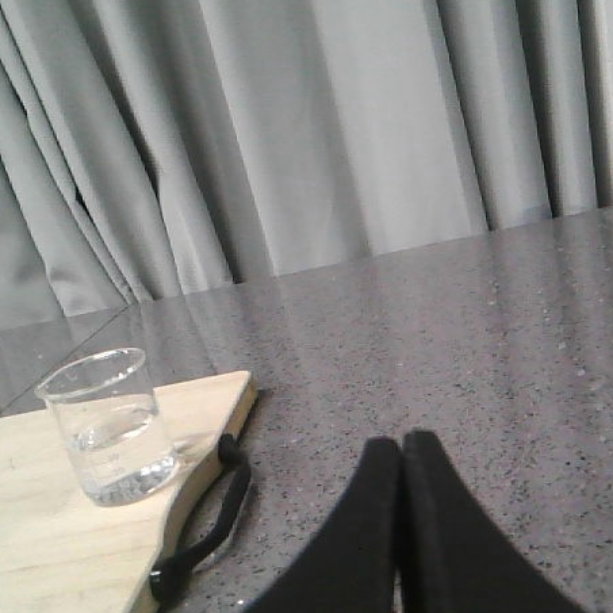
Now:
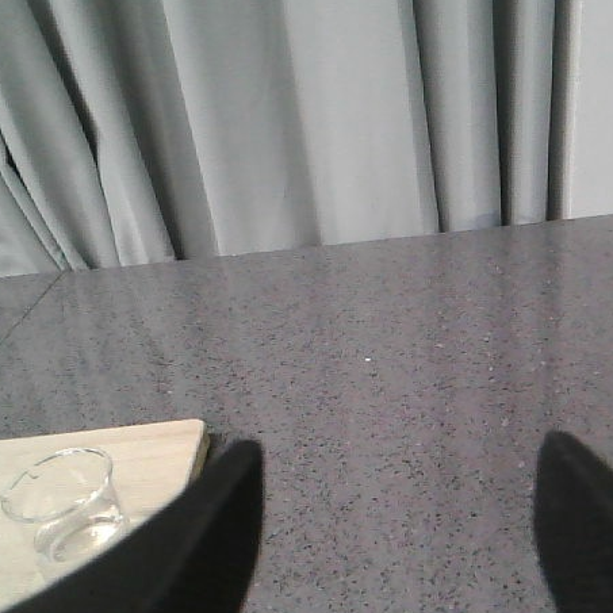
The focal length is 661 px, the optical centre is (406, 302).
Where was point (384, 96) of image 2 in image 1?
[420, 100]
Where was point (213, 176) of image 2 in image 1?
[264, 196]
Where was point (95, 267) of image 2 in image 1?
[159, 297]
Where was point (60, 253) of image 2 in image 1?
[127, 287]
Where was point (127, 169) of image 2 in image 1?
[185, 198]
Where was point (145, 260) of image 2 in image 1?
[205, 286]
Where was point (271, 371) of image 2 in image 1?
[321, 342]
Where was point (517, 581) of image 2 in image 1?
[584, 454]
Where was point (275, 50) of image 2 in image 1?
[314, 71]
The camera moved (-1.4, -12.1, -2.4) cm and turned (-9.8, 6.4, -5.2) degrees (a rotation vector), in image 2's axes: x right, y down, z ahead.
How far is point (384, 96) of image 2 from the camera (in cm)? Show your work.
In image 1: (420, 100)
Lens distortion: small
Corrected for the turn = (420, 100) rotated by (9.8, -6.4, 5.2) degrees = (369, -34)
Disparity in y = -34 − 96 = -130 px
Pixels from centre = -34 − 302 = -336 px
Depth = (focal length × move down − pixels from centre × move ahead) / disparity = (661 × (-12.1) − (-336) × (-2.4)) / (-130) = (-7998.1 − 806.4) / (-130) = -8804.5 / (-130) = 67.7 cm
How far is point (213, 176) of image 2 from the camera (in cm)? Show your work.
In image 1: (264, 196)
Lens distortion: small
Corrected for the turn = (264, 196) rotated by (9.8, -6.4, 5.2) degrees = (192, 53)
Disparity in y = 53 − 176 = -123 px
Pixels from centre = 53 − 302 = -249 px
Depth = (focal length × move down − pixels from centre × move ahead) / disparity = (661 × (-12.1) − (-249) × (-2.4)) / (-123) = (-7998.1 − 597.6) / (-123) = -8595.7 / (-123) = 69.9 cm
